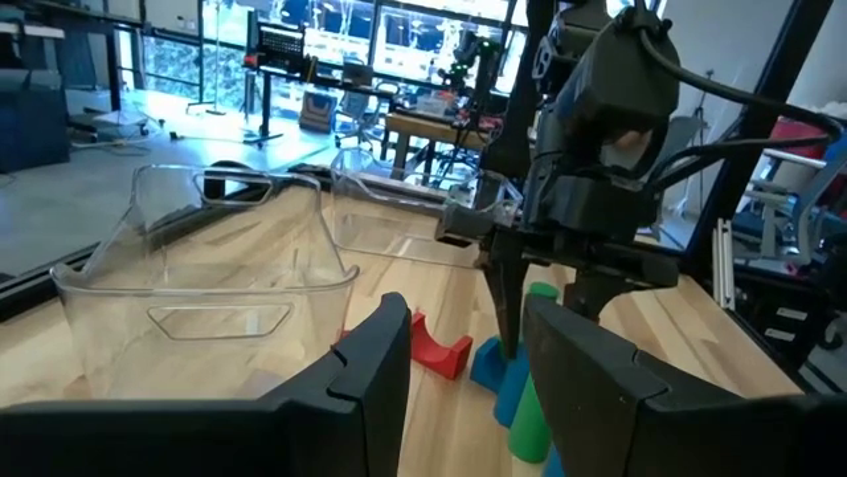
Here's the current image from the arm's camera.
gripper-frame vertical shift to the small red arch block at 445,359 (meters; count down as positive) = 0.15
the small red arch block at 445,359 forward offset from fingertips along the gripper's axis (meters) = 0.20
